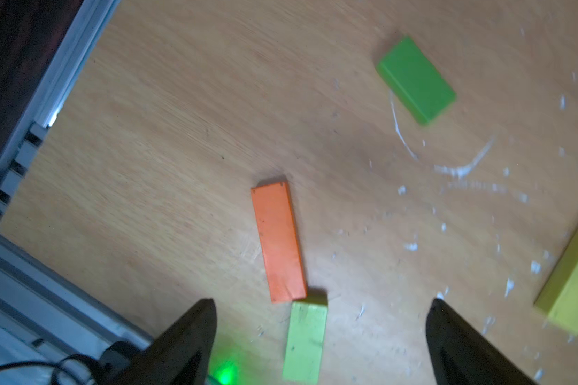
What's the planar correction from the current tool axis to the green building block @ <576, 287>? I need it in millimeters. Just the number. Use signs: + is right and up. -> (207, -67)
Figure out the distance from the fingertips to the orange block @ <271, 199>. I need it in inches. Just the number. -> 4.1
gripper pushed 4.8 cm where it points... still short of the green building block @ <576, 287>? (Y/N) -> Y.
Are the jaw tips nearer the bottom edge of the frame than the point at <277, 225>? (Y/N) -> Y.
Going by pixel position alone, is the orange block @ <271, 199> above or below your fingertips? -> Above.
